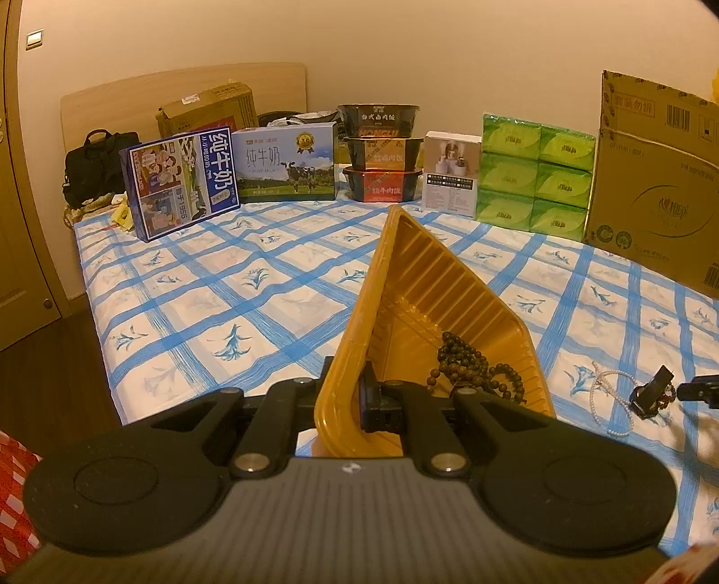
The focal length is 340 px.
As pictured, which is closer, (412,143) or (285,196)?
(412,143)

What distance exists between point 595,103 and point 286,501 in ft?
4.633

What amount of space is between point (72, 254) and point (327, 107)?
60.13 inches

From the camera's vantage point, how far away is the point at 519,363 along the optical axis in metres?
0.309

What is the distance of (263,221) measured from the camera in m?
0.741

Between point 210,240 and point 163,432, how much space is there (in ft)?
2.148

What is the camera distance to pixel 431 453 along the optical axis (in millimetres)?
62

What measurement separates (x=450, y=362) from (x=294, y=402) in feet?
0.778

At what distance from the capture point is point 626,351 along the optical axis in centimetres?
33.2

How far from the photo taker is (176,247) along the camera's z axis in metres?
0.630

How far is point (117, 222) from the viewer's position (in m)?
0.780

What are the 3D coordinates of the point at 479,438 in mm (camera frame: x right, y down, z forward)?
(31, 37, 71)

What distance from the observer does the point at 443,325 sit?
1.158 feet

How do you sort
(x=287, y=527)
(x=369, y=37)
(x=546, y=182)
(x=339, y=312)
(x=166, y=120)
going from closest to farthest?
1. (x=287, y=527)
2. (x=339, y=312)
3. (x=546, y=182)
4. (x=166, y=120)
5. (x=369, y=37)

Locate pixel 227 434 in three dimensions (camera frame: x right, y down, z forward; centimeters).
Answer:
(-3.2, 3.8, 7.5)

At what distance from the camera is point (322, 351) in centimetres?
37.0

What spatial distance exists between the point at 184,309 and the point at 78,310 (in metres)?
1.357

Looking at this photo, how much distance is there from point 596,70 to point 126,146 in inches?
73.40

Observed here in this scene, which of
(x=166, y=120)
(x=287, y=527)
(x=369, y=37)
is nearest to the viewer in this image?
(x=287, y=527)

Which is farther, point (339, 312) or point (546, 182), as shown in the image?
point (546, 182)

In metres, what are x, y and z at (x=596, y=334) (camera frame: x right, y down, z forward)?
(0.340, 0.068, 0.369)

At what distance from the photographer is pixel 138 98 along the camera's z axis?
1.067m

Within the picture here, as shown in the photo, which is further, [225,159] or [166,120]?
[166,120]
